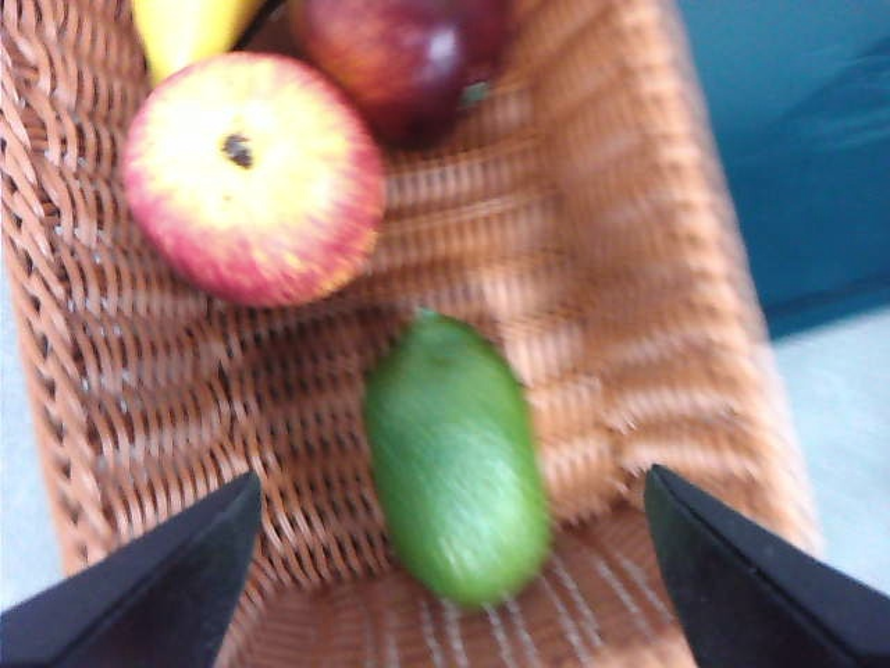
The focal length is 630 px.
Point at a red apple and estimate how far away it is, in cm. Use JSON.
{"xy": [252, 178], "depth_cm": 15.9}
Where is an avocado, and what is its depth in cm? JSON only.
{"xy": [456, 480], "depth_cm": 17.0}
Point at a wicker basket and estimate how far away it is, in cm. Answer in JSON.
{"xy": [654, 347], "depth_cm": 20.2}
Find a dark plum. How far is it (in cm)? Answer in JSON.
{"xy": [403, 54], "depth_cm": 18.0}
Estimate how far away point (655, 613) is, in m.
0.18
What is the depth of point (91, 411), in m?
0.17
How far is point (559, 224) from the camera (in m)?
0.23
